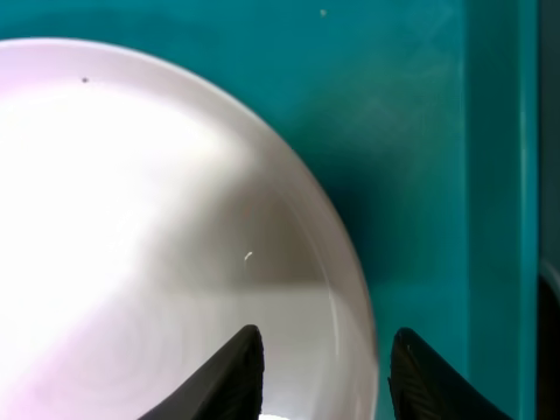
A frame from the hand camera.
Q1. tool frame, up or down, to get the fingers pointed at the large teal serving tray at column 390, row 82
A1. up

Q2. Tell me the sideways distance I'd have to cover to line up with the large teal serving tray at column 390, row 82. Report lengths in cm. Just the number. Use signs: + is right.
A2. 2.1

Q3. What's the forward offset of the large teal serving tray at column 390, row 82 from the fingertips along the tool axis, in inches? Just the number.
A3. 2.3

